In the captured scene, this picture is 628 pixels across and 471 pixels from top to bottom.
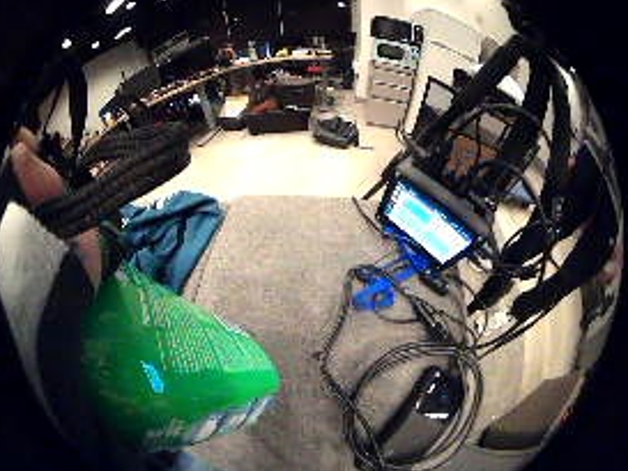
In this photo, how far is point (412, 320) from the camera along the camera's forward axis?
185 millimetres

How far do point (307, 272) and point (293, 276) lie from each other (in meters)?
0.019

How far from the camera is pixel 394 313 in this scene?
0.195 m

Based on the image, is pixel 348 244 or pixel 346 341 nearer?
pixel 346 341

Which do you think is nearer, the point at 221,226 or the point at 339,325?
the point at 339,325

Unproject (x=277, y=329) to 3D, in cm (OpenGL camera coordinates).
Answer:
(-4.3, -11.2, -18.6)

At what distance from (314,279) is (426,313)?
15.3 cm

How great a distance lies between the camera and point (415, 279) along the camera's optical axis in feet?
0.718

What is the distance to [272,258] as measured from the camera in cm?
24.1

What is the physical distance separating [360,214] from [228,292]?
0.764ft

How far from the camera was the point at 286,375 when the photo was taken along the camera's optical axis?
15.6 centimetres

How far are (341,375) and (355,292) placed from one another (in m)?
0.101

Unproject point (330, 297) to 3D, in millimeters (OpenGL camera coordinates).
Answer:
(20, -77, -209)

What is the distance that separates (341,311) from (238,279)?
0.144 metres

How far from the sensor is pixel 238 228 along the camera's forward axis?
0.893 feet

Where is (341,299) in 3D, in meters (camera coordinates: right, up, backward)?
(0.035, -0.080, -0.207)

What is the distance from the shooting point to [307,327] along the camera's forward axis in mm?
188

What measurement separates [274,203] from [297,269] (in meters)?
0.136

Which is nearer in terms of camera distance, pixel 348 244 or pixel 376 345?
pixel 376 345

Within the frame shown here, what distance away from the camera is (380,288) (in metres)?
0.203

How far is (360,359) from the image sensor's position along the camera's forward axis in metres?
0.166
